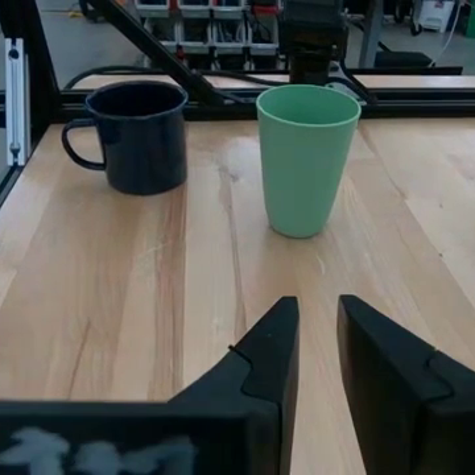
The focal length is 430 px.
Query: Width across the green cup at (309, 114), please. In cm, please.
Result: 6.9
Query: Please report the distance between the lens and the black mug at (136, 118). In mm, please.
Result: 391
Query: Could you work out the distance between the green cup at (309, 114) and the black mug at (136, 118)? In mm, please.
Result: 159
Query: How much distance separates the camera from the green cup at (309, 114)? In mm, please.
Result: 391
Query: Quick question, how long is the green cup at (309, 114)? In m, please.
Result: 0.137
